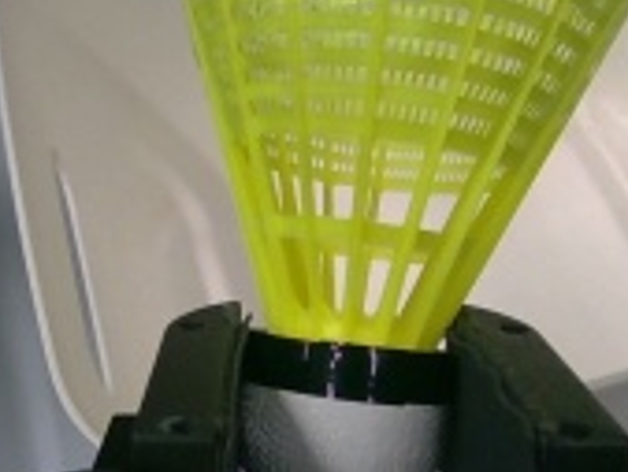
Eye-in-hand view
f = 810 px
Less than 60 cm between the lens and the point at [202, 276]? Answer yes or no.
yes
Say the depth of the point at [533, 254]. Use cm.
34.8 cm
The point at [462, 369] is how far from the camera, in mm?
91 mm
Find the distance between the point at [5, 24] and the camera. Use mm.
227 mm
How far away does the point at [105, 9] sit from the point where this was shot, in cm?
27.0 cm
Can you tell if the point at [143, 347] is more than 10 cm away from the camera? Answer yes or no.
yes
